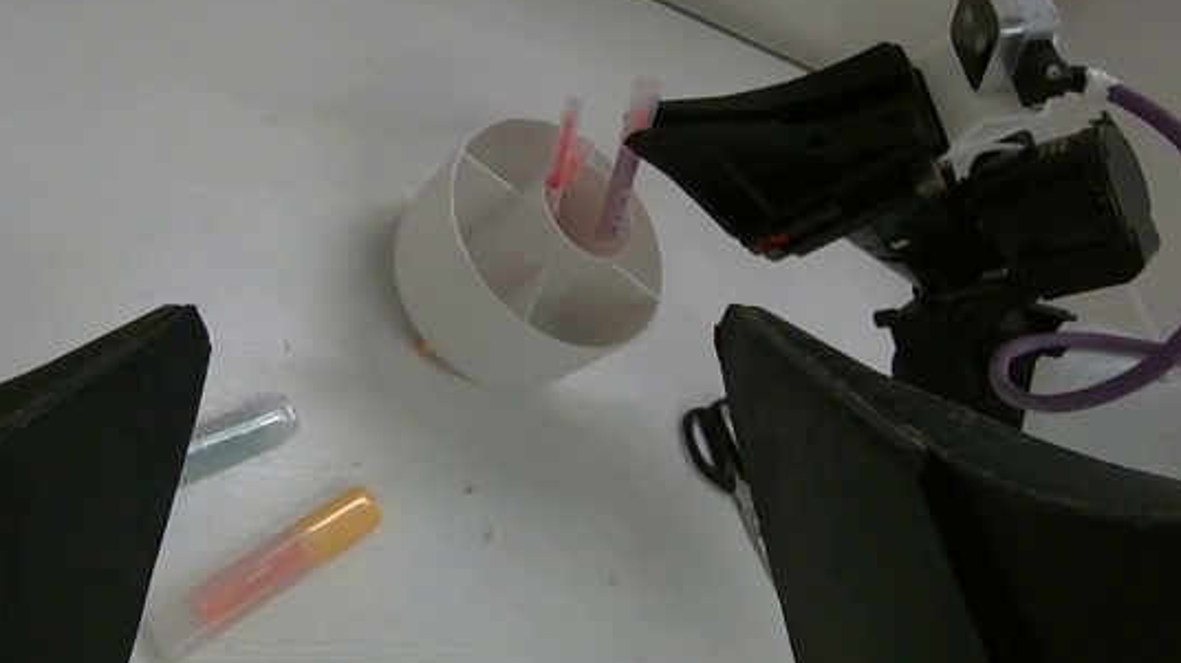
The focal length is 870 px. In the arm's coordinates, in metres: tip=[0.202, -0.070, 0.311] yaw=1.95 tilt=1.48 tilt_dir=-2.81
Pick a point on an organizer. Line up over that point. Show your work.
Organizer: pixel (485, 278)
Spot straight below the gripper: (117, 599)
Error right in the picture ≈ 0.145 m
Error up in the picture ≈ 0.168 m
Picture right, in the arm's axes = (cos(yaw), sin(yaw)) = (cos(1.95), sin(1.95)) = (-0.370, 0.929)
Picture up, in the arm's axes = (-sin(yaw), cos(yaw)) = (-0.929, -0.370)
Move = error right × picture right + error up × picture up = 0.145 × (-0.370, 0.929) + 0.168 × (-0.929, -0.370) = (-0.210, 0.073) m
Goal = tip + move = (0.202, -0.070) + (-0.210, 0.073) = (-0.008, 0.003) m
Length of the move = √((-0.210)² + 0.073²) = 0.222 m
Lined up before the move (within 0.02 m)? 0.222 ≥ 0.02, so no
